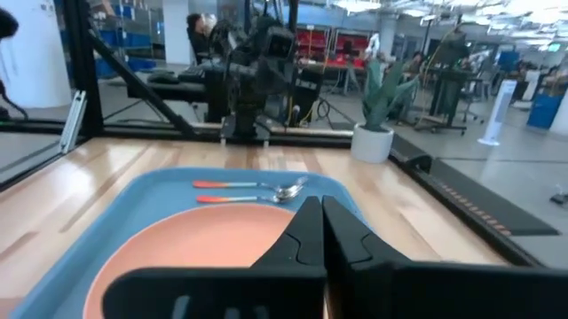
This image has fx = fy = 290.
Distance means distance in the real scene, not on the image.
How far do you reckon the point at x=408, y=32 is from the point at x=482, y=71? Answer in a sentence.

The distance of the point at x=408, y=32 from the point at x=482, y=71 is about 139.2 cm.

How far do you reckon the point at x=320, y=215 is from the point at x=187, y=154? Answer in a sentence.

The distance of the point at x=320, y=215 from the point at x=187, y=154 is about 60.0 cm.

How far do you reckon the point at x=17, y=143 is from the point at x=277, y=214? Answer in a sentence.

The distance of the point at x=17, y=143 from the point at x=277, y=214 is about 61.7 cm.

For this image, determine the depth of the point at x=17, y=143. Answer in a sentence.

In camera coordinates, the point at x=17, y=143 has a depth of 61.1 cm.

